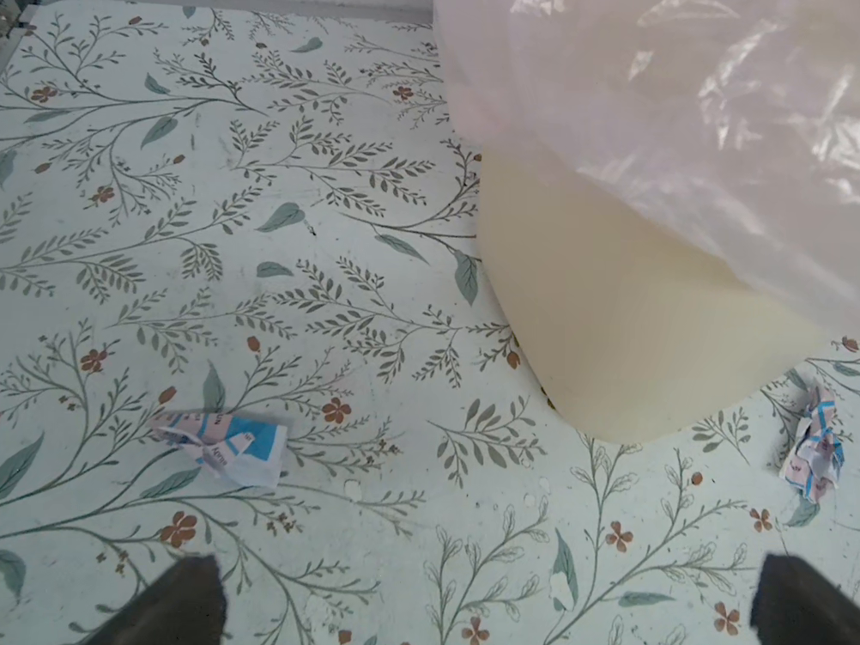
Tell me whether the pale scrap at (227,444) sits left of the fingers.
yes
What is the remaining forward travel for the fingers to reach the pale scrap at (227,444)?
Close to 6.5 in.
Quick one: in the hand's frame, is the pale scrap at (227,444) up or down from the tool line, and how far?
Move 4.8 in down.
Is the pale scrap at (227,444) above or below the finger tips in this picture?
The pale scrap at (227,444) appears above the finger tips in the picture.
